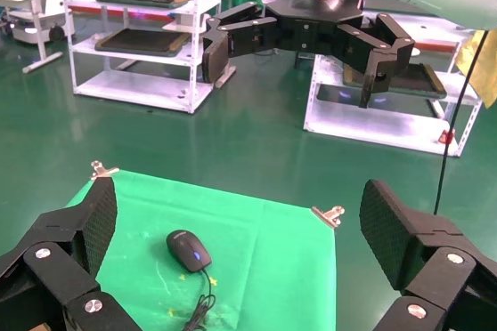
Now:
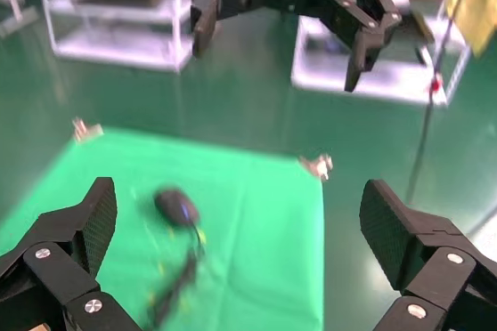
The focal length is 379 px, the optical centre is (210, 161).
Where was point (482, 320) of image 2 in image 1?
on the gripper
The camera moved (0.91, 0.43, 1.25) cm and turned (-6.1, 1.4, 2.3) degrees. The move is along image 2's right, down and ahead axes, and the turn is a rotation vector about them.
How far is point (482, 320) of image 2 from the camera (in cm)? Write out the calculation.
Match in image 1: it moves with the camera, so can't triangulate
Depth by eye ≈ 10.0 cm
